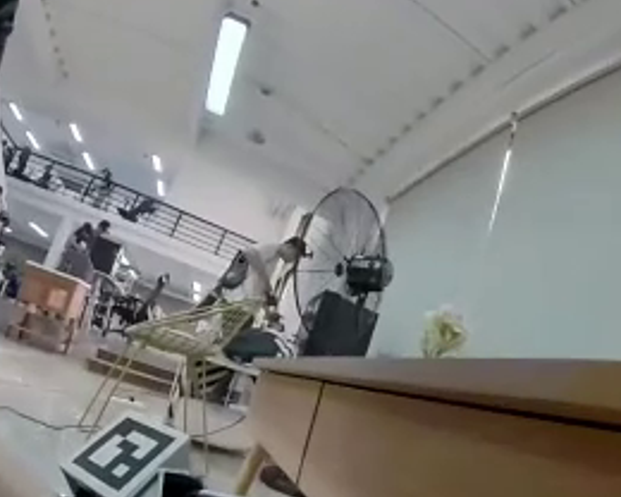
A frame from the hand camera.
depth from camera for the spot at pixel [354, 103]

303.0 centimeters

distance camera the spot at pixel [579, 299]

121.5 centimeters

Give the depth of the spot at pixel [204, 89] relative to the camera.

343.5 centimeters

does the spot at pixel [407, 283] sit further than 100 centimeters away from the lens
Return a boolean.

true

